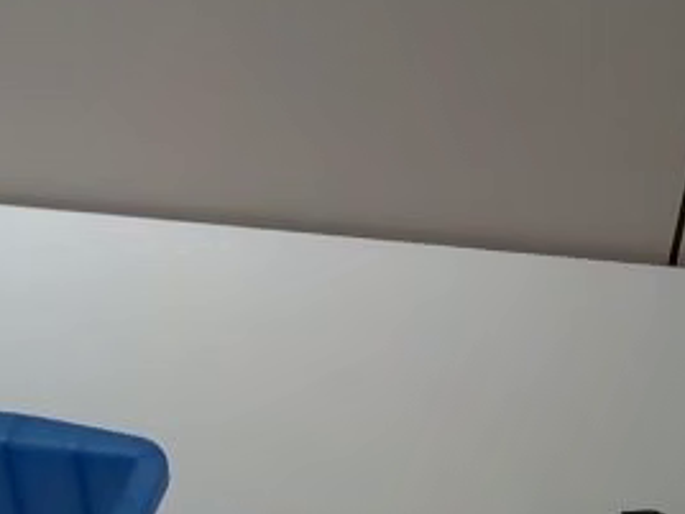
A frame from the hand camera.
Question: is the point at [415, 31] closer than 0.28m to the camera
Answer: No

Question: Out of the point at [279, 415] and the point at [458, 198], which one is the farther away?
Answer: The point at [458, 198]

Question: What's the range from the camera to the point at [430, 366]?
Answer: Around 0.472m

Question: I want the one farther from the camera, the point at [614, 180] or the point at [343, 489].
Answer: The point at [614, 180]

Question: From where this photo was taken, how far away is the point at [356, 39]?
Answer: Around 0.524m

